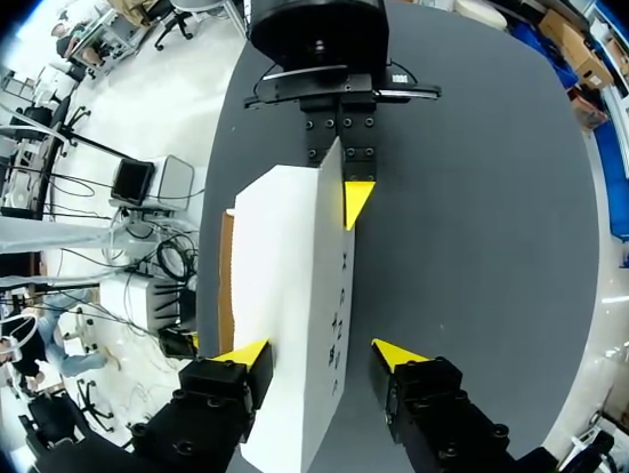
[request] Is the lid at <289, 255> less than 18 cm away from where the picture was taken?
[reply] Yep.
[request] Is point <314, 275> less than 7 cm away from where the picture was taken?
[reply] Nope.
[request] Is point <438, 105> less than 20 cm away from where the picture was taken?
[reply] Nope.
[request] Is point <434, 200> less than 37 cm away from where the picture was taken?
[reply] Yep.
